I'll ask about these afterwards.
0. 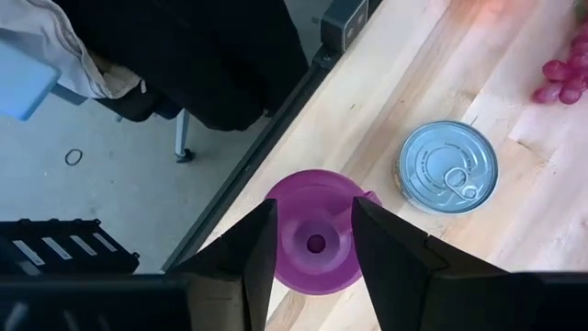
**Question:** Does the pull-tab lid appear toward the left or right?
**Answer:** right

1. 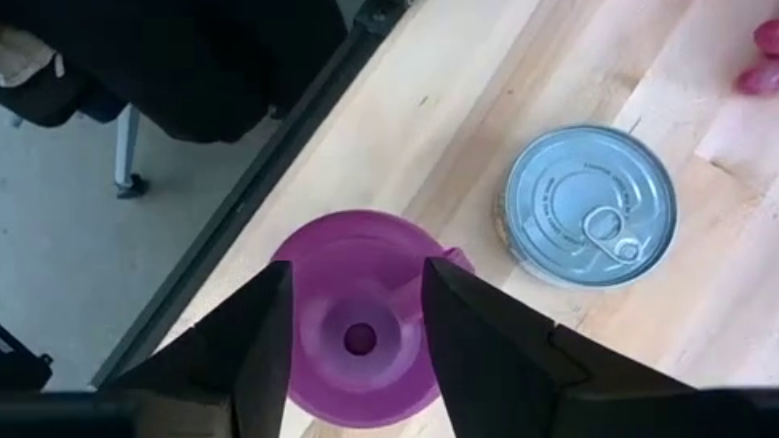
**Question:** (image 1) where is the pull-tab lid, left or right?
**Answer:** right

